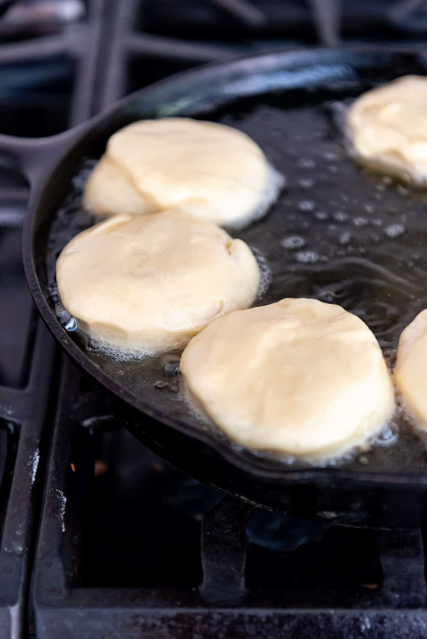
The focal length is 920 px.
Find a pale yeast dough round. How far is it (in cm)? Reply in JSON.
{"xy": [290, 379], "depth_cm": 36.0}
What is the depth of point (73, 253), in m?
0.41
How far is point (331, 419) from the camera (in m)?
0.35
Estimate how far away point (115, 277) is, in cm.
39.7
